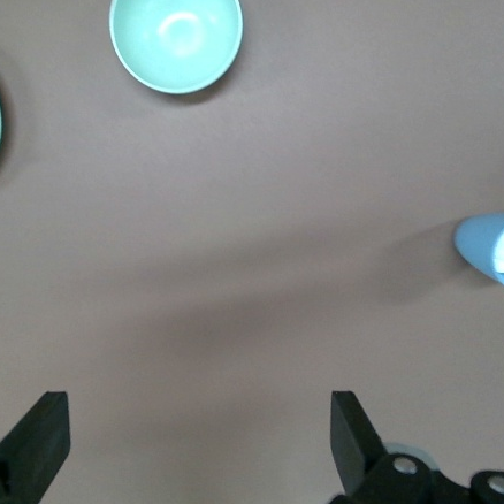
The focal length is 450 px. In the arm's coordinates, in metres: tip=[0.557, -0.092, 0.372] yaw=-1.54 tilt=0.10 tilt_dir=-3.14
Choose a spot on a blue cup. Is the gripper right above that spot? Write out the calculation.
Blue cup: pixel (480, 233)
Where the gripper would land: (221, 225)
Gap right in the picture ~ 0.281 m
Gap up in the picture ~ -0.003 m
Picture right, in the arm's axes = (cos(yaw), sin(yaw)) = (cos(-1.54), sin(-1.54)) = (0.031, -1.000)
Picture up, in the arm's axes = (-sin(yaw), cos(yaw)) = (1.000, 0.031)
Move = gap right * picture right + gap up * picture up = 0.281 * (0.031, -1.000) + (-0.003) * (1.000, 0.031) = (0.006, -0.281) m
New position = tip + move = (0.557, -0.092) + (0.006, -0.281) = (0.563, -0.373) m
Length of the move = sqrt(0.006**2 + (-0.281)**2) = 0.281 m
Lined up (within 0.02 m)? 0.281 >= 0.02, so no
